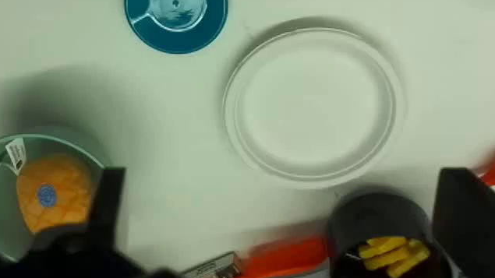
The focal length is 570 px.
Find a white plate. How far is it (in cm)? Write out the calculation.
Position in the image: (312, 104)
Endpoints: (237, 67), (388, 143)
Apparent size = √((388 - 237)² + (143 - 67)²) = 169 px
Physical size ≈ 17.2 cm
Distance = focal length · physical size / apparent size = 570 · 17.2 / 169 = 58.0 cm
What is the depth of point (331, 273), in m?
0.58
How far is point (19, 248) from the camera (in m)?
0.60
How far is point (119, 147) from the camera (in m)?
0.63
